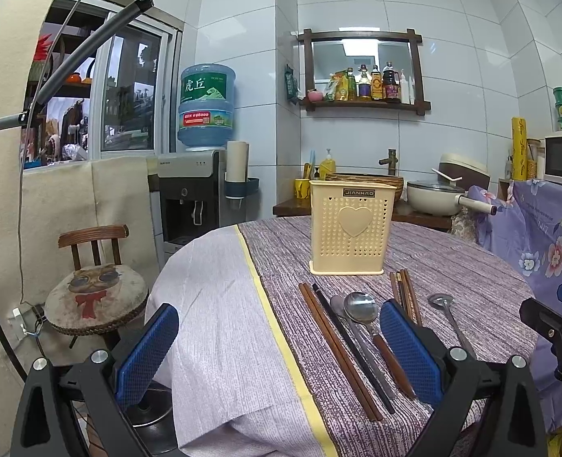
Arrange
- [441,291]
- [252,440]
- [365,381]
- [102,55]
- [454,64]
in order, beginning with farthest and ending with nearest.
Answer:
[454,64], [102,55], [441,291], [365,381], [252,440]

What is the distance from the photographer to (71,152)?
2.271 ft

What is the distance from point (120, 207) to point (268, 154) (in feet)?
2.303

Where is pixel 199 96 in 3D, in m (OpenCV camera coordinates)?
(-0.342, -0.557, 0.911)

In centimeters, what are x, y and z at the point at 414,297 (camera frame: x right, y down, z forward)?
(19.7, 10.1, 32.0)

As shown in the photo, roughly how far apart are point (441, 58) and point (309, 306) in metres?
1.630

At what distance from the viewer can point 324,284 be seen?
15.10 inches

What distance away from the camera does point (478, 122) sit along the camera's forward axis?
3.413 ft

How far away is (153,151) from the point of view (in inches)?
41.07

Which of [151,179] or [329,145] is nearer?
[151,179]

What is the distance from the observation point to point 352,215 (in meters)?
0.387

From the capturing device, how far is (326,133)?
1.391m

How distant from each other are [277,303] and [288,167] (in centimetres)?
103.8

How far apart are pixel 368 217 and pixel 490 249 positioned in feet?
2.443

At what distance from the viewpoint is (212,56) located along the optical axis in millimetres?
1091

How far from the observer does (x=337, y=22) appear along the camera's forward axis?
1.162 m

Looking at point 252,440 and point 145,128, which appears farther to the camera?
point 145,128

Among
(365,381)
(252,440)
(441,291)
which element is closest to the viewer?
(252,440)

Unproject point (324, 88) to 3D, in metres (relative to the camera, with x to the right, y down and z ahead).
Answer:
(0.267, -0.846, 1.324)

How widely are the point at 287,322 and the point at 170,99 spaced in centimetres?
122.9

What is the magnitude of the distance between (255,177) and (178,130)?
429 mm

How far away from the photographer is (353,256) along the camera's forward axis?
0.408 meters

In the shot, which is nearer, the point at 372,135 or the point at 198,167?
the point at 198,167
